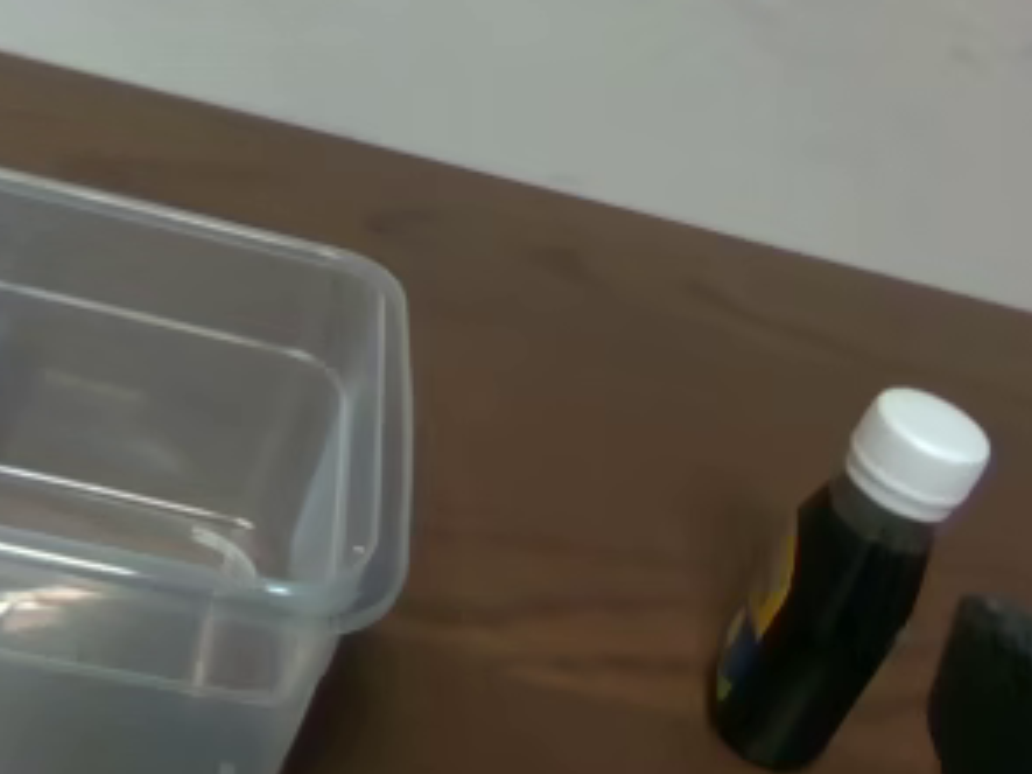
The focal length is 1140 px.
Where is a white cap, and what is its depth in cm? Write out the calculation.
Location: (921, 443)
Opposite edges: (882, 506), (950, 404)
Span in the image = √((950 − 882)² + (506 − 404)²) = 123 px
Actual span ≈ 3.2 cm
Distance = focal length × actual span / span in the image = 1140 × 3.2 / 123 = 29.7 cm
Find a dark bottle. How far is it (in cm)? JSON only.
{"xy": [813, 632], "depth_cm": 29.8}
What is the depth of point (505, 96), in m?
0.599
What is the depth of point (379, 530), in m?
0.208
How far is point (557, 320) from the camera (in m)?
0.511
